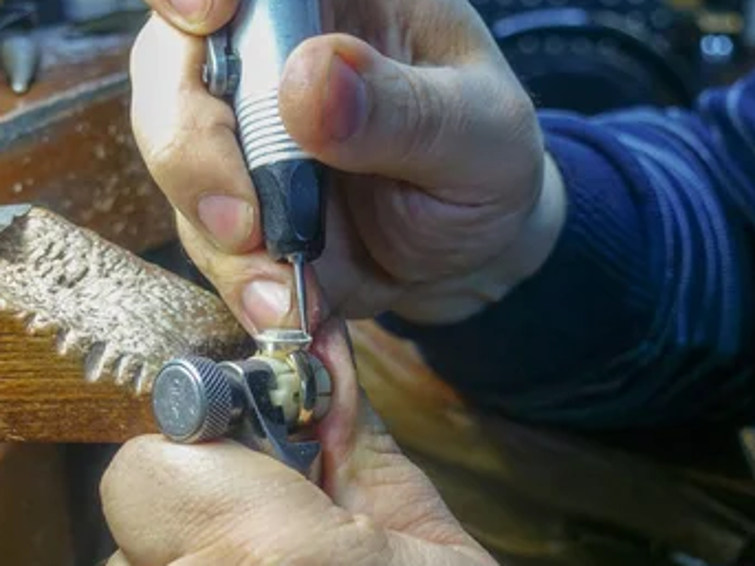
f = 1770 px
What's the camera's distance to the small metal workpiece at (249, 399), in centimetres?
33.1 centimetres

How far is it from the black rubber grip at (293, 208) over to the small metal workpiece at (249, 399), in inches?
2.0 inches

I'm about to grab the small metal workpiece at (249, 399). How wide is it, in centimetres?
2.1 centimetres

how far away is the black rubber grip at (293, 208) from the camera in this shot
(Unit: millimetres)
362 millimetres

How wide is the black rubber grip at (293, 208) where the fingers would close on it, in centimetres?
1.3 centimetres

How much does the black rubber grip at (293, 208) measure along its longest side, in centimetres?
1.9 centimetres

